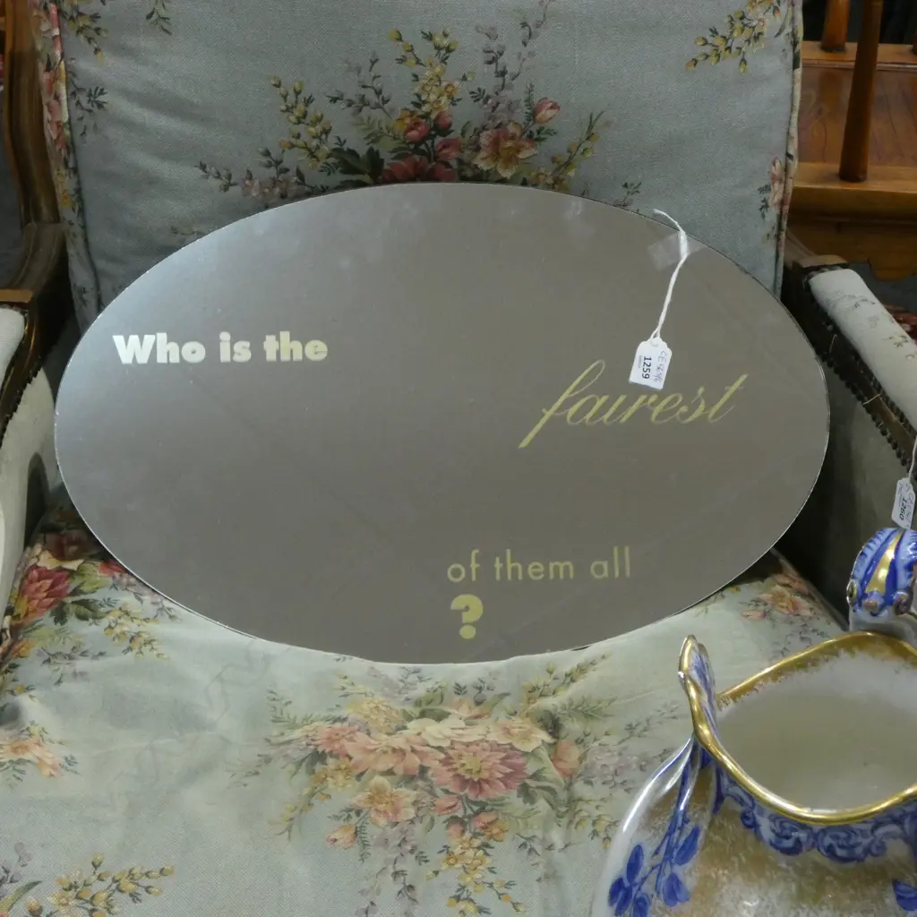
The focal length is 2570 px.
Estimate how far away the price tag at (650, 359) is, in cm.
190.0
